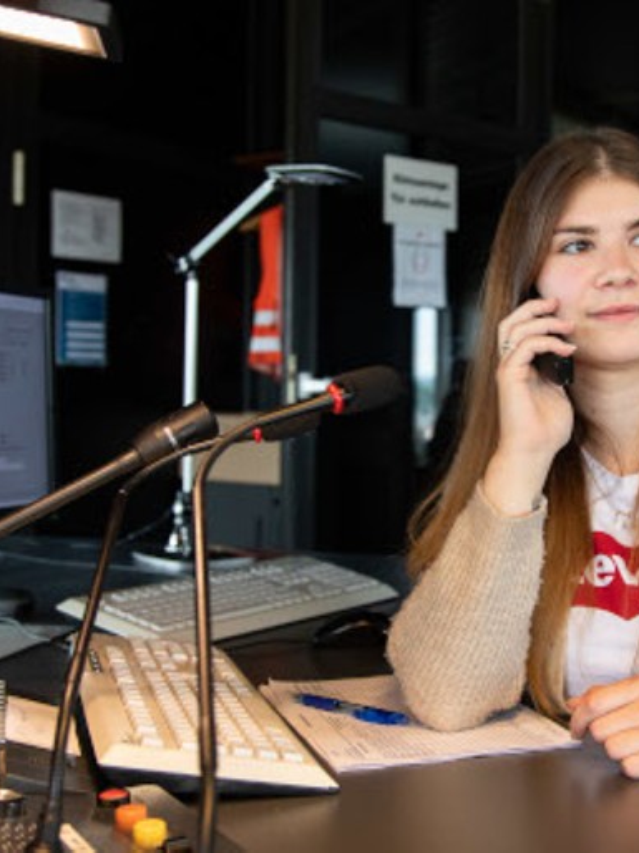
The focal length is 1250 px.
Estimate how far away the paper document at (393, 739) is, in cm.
105.8
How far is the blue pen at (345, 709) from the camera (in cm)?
114.3
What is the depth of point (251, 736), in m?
0.932
